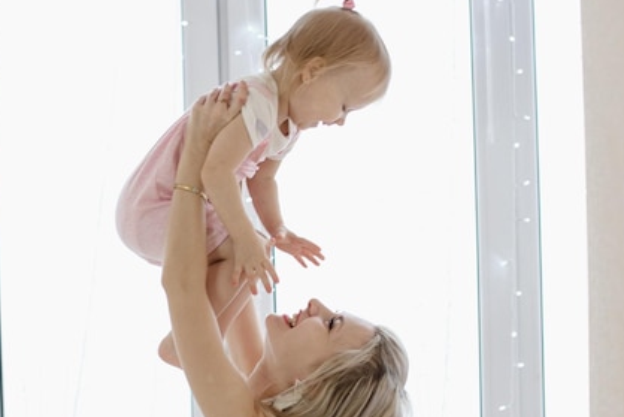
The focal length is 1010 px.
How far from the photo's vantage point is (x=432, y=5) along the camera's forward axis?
261 cm

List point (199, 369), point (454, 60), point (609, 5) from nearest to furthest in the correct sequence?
point (199, 369)
point (609, 5)
point (454, 60)

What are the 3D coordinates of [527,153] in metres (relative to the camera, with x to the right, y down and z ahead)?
(0.55, -0.14, 2.62)

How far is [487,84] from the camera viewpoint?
2.60 m

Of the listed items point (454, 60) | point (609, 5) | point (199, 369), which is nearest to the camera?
point (199, 369)

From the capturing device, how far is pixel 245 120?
155 cm

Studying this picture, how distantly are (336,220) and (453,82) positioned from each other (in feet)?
1.47

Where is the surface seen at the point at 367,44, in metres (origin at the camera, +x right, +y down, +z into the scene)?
(0.09, -0.26, 1.61)

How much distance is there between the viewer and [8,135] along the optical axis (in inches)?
106

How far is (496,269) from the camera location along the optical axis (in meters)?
2.61

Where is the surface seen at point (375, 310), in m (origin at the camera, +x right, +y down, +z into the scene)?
(0.16, 0.26, 2.59)

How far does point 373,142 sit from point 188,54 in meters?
0.53

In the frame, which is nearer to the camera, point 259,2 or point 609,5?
point 609,5

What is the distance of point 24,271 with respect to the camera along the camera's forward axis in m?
2.69

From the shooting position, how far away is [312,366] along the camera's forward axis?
163 cm

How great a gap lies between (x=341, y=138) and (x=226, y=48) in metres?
0.38

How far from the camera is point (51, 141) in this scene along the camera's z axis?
8.73 feet

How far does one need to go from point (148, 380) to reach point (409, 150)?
2.99 feet

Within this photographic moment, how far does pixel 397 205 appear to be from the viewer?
2.59 meters

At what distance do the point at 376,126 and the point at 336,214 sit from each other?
0.81 feet

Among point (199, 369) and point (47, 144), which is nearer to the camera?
point (199, 369)

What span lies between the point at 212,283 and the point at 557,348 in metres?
1.34
